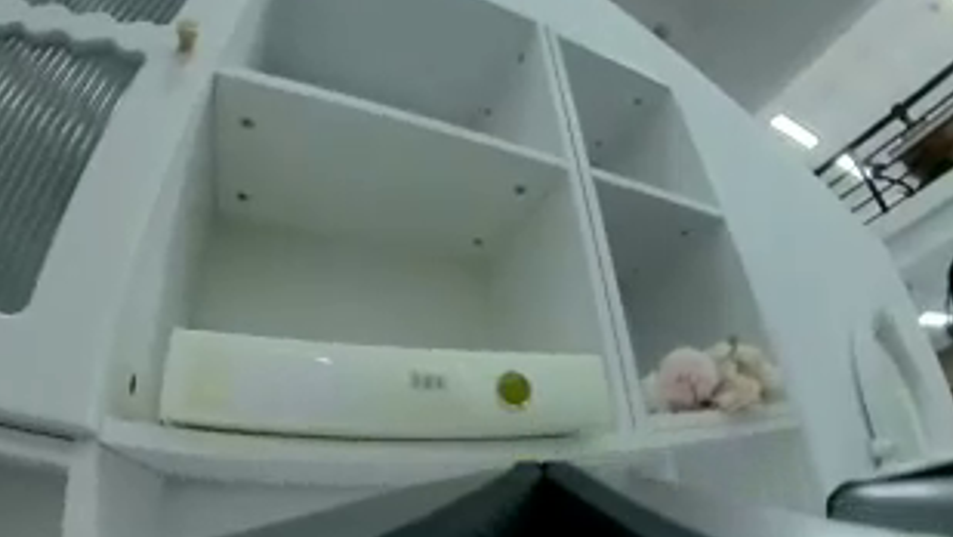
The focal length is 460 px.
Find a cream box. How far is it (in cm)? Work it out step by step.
Position in the image: (377, 384)
Edge pixels: (383, 440), (389, 347)
Size in the image = sqrt((389 - 383)^2 + (440 - 347)^2) = 93 px
Real size: about 6.2 cm
Depth = focal length * real size / size in the image = 460 * 6.2 / 93 = 30.7 cm
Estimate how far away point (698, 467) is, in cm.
64.1
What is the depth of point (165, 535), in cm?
31.8
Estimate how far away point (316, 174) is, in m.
0.490
